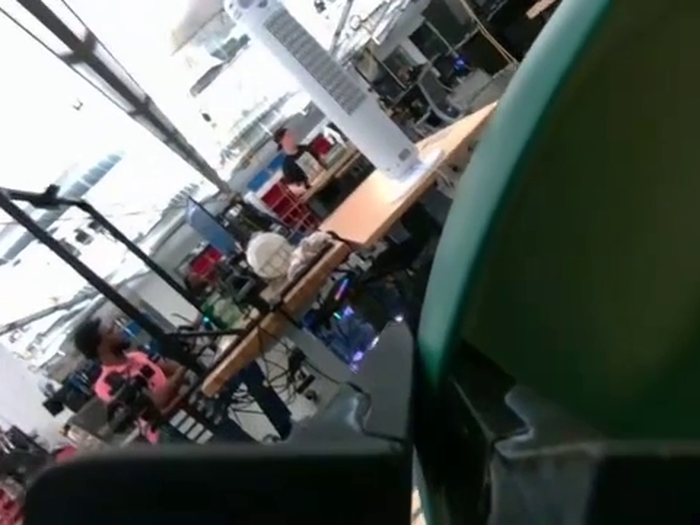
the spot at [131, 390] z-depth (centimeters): 201
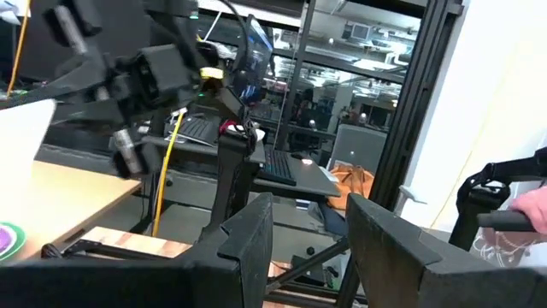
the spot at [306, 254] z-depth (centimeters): 219
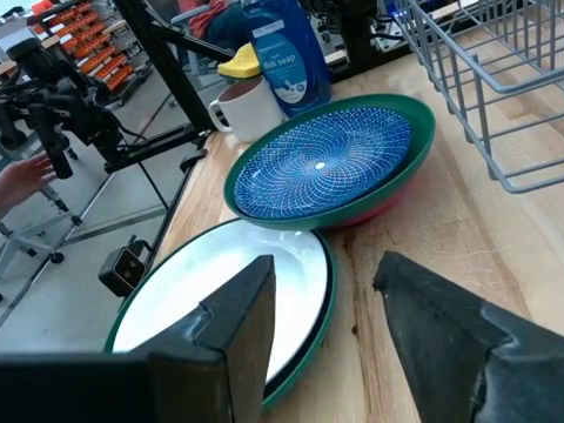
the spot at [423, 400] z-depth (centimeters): 8
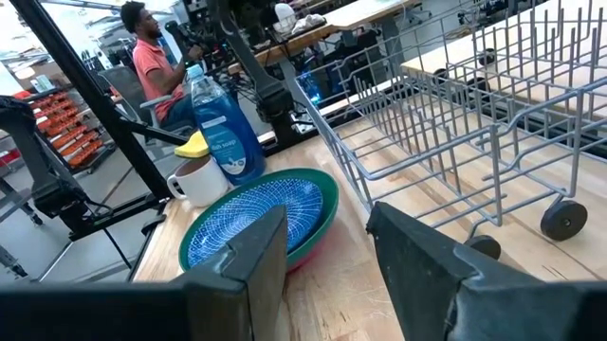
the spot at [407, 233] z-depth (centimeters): 8
